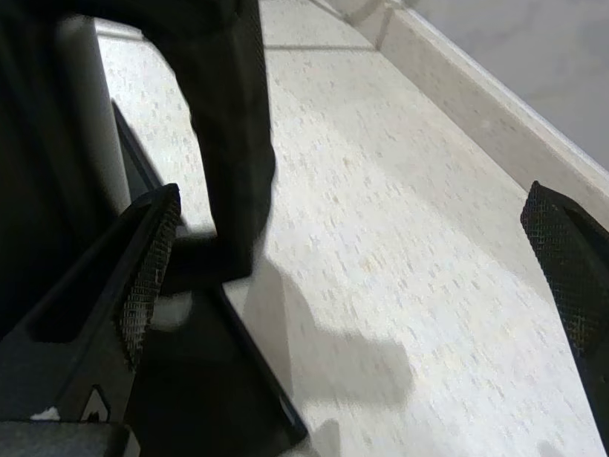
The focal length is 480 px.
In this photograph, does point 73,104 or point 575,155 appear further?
point 575,155

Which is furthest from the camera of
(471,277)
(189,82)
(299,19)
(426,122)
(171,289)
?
(299,19)

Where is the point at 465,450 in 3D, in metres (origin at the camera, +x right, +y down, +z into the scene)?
(0.076, 0.105, 0.224)

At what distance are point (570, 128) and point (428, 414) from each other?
236 millimetres

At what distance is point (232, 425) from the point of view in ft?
0.663

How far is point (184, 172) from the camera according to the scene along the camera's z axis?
1.022 feet

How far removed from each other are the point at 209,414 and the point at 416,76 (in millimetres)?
333

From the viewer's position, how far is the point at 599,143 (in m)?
0.325

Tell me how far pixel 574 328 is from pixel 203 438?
0.153 meters

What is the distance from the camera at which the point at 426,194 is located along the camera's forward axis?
334 millimetres

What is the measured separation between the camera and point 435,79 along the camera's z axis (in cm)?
40.2

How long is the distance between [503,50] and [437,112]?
0.228 feet

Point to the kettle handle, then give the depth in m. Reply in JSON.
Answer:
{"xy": [229, 99], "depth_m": 0.124}

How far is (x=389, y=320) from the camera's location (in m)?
0.261

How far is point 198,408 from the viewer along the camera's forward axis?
0.202 meters

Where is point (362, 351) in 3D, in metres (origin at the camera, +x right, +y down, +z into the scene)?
(0.030, 0.063, 0.247)

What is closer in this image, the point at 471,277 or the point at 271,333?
the point at 271,333

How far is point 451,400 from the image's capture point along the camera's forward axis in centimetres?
23.9
